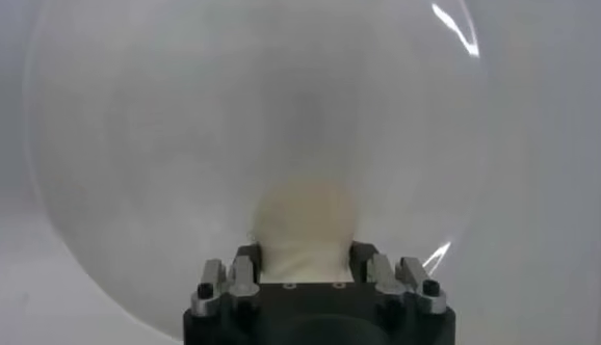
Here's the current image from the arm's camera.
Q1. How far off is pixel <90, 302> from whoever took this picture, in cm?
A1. Roughly 22.3 centimetres from the viewpoint.

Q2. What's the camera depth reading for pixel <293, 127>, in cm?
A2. It's roughly 24.6 centimetres from the lens.

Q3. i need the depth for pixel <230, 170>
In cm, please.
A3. Roughly 23.8 centimetres.

